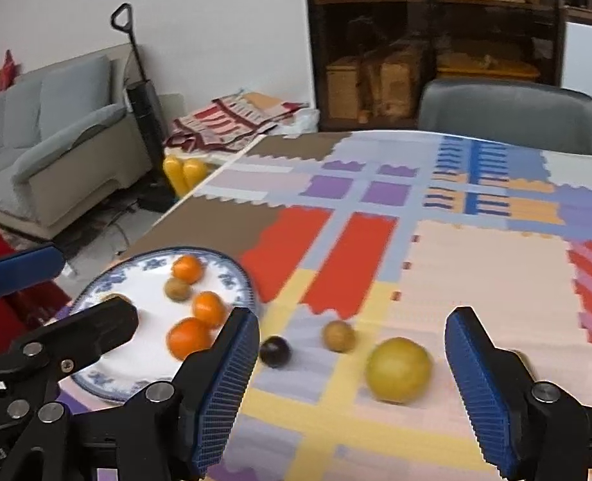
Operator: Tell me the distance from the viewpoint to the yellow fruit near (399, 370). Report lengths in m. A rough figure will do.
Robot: 0.26 m.
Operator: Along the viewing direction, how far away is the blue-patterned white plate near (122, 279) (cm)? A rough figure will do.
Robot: 44 cm.
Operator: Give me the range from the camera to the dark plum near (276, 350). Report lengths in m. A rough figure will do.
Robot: 0.32 m.
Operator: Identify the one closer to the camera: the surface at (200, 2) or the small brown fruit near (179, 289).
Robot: The small brown fruit near (179, 289).
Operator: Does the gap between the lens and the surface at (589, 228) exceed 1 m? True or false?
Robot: False.
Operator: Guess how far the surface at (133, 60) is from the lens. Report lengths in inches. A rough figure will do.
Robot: 72 in.
